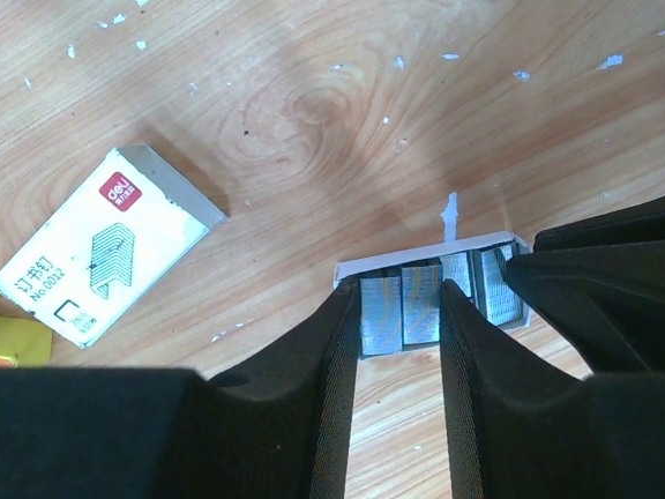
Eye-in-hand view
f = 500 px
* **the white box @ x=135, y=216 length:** 2.2 inches
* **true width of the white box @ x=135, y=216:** 1.2 inches
